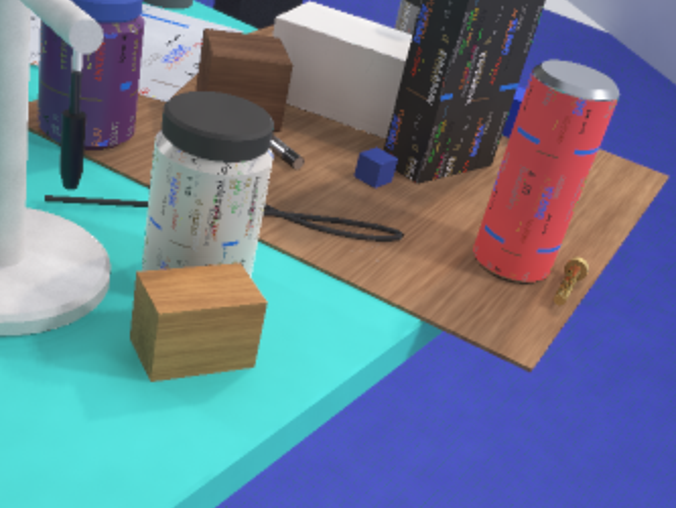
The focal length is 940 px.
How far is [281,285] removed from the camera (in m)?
0.558

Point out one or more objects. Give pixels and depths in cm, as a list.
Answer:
- block (195, 320): 45.0 cm

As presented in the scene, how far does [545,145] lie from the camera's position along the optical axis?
1.845 feet

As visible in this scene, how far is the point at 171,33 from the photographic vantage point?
2.884 ft

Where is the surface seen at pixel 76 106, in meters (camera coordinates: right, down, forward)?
(-0.102, -0.057, 0.371)

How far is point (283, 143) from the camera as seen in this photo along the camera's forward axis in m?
0.698

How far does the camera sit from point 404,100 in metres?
0.701

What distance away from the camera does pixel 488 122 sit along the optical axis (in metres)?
0.733

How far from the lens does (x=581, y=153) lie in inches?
22.20

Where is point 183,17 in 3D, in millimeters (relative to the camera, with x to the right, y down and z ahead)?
(-149, -228, 925)

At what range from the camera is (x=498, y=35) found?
684 millimetres
